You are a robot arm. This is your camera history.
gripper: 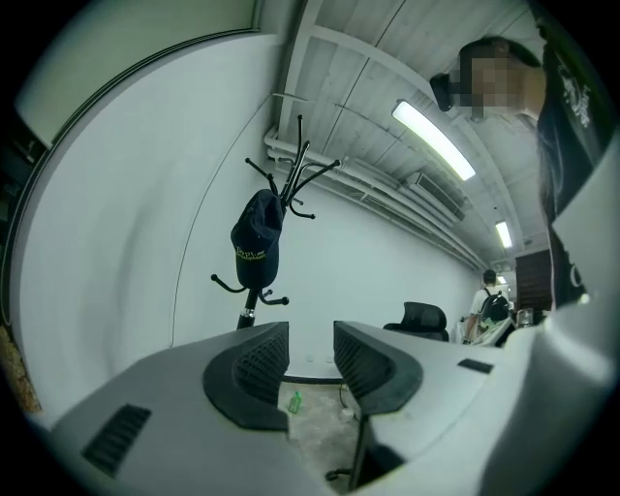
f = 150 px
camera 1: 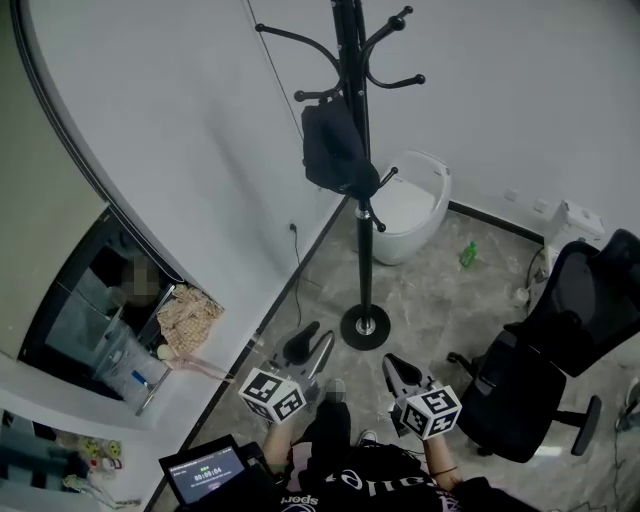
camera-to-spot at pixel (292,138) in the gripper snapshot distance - 1.68 m
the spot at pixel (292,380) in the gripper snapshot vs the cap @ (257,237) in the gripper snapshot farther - the spot at pixel (292,380) in the gripper snapshot
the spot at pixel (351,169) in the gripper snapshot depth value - 1.60 m
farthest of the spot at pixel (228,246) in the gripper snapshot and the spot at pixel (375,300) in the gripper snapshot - the spot at pixel (375,300) in the gripper snapshot
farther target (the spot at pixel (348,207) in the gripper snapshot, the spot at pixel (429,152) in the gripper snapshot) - the spot at pixel (348,207) in the gripper snapshot
